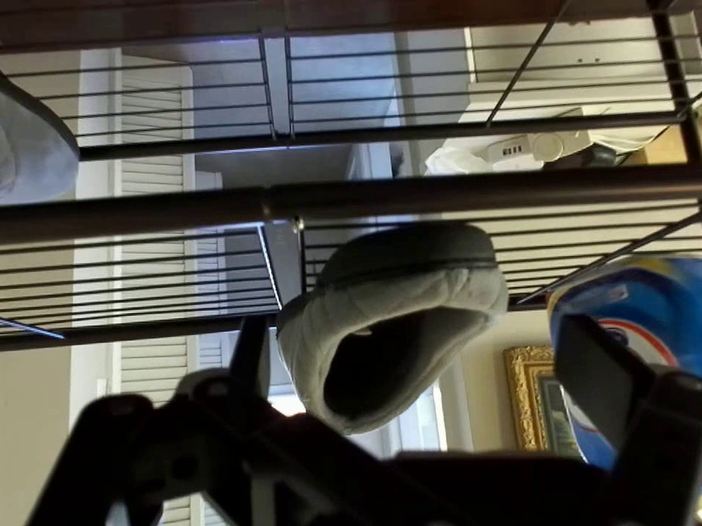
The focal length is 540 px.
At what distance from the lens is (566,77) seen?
0.94 metres

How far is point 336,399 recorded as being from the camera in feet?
1.09

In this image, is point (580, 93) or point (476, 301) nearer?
point (476, 301)

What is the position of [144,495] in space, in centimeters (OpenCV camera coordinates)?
(-3.7, 4.2, 9.3)

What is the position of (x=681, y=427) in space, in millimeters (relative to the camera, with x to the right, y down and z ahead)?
(57, 29, 98)

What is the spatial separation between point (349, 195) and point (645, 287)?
232 millimetres

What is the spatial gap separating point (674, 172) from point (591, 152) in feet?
3.29

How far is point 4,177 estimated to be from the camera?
0.35 meters

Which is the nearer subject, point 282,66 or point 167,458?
point 167,458

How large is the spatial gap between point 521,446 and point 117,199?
123.5cm

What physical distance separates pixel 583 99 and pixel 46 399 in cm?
123.4

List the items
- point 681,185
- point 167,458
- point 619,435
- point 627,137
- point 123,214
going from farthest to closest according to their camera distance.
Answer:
point 627,137
point 681,185
point 123,214
point 619,435
point 167,458

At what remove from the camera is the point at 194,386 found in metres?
0.11

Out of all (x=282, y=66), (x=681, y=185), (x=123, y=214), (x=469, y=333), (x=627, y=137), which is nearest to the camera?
(x=123, y=214)

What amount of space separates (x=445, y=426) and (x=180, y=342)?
0.79 m

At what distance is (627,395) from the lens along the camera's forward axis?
0.13 m

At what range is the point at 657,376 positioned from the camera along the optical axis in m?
0.13

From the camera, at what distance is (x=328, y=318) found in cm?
24.6

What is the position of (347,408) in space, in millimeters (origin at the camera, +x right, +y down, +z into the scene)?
(-2, 89, 330)

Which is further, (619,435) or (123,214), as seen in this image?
(123,214)

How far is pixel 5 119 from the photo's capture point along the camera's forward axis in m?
0.35

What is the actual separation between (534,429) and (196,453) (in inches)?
50.02

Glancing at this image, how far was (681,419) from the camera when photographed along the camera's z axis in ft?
0.33
